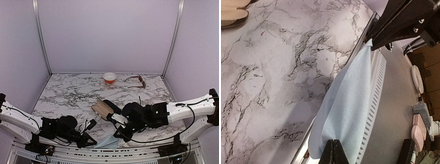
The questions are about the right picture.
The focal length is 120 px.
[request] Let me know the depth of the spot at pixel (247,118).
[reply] 10.7 centimetres
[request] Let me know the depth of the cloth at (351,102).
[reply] 9.6 centimetres
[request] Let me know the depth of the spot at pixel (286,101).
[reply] 14.4 centimetres
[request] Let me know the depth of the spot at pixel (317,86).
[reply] 17.8 centimetres
